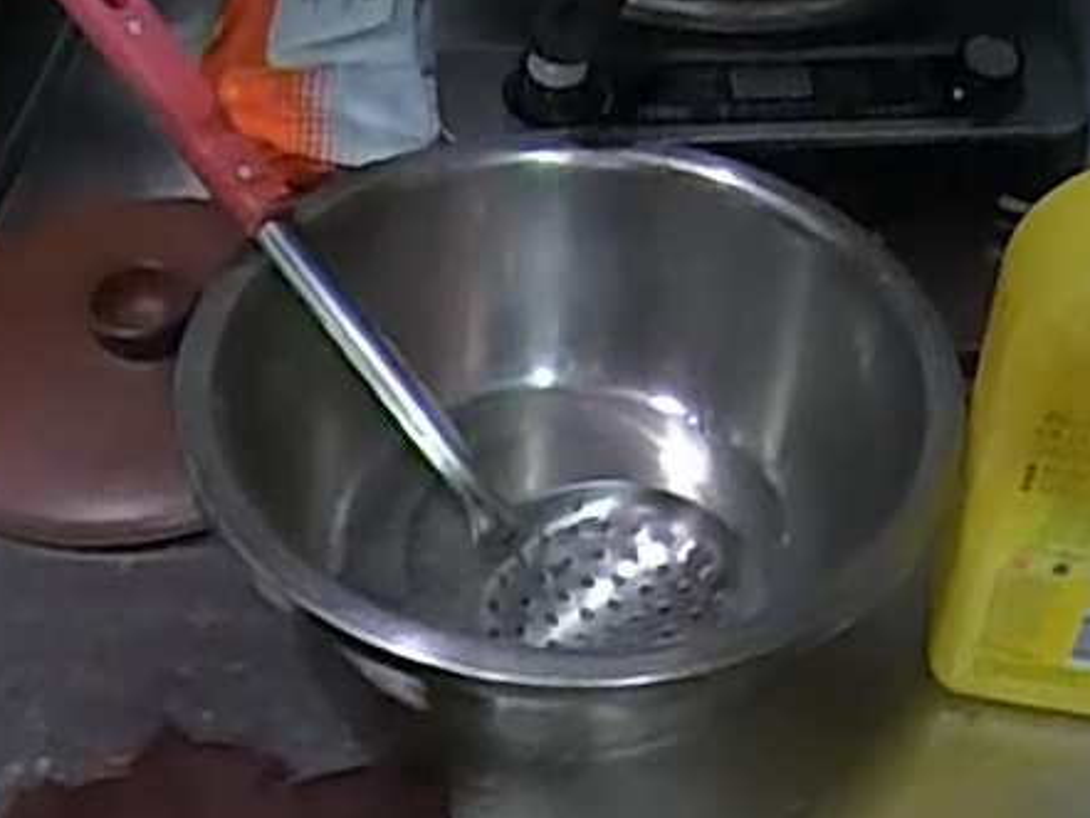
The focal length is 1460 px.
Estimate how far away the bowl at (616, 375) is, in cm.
55.3
